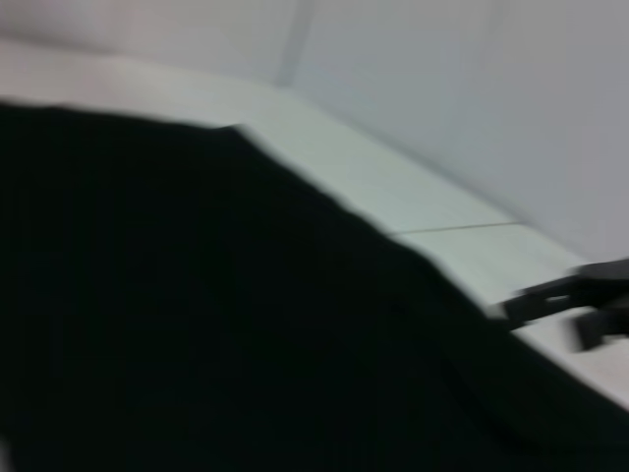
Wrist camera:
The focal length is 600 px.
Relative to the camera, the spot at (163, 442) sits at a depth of 302 mm.
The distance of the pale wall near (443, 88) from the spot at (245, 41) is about 399 mm.
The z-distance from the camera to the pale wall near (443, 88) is 1018 mm.
